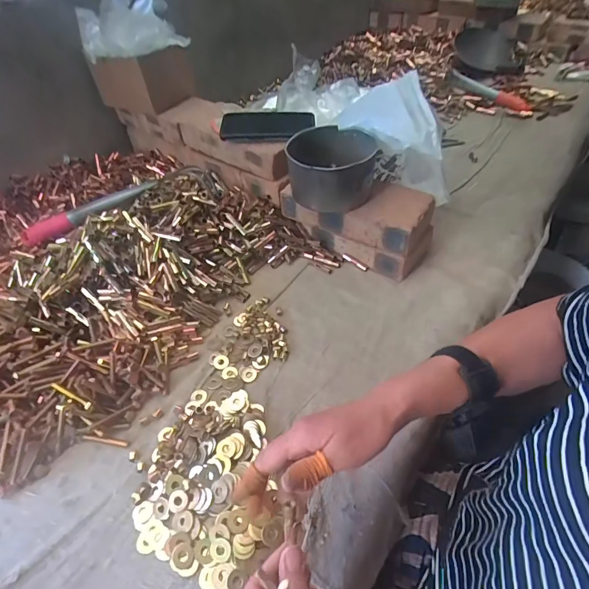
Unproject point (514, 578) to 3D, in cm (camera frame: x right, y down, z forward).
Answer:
(16.8, 21.7, 29.7)

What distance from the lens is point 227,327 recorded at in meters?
0.584

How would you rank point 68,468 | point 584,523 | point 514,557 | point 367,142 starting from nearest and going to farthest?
point 584,523 → point 514,557 → point 68,468 → point 367,142

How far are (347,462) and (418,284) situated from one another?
361 mm

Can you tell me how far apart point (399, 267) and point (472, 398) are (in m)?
0.282

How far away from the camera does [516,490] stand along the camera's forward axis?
0.325 metres

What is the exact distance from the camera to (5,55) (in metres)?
0.678

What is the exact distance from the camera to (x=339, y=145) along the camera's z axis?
61.5cm

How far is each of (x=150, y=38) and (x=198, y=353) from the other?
500 mm

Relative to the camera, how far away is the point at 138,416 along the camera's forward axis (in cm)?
49.1

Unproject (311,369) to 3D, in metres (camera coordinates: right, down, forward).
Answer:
(0.024, 0.104, 0.538)

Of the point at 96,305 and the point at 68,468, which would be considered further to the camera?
the point at 96,305

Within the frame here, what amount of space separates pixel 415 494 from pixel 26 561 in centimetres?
41.7

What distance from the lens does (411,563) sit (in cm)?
43.8

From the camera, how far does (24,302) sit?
52.5 centimetres

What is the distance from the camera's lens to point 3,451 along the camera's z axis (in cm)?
44.2

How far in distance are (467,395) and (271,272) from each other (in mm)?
383

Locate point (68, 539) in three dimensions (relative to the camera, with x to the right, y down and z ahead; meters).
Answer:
(-0.234, 0.253, 0.401)

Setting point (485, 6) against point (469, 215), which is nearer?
point (469, 215)

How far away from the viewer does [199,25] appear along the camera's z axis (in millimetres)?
887

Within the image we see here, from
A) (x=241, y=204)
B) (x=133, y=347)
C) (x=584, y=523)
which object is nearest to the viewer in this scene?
(x=584, y=523)

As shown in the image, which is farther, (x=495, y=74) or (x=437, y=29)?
(x=437, y=29)

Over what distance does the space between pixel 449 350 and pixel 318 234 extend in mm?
344
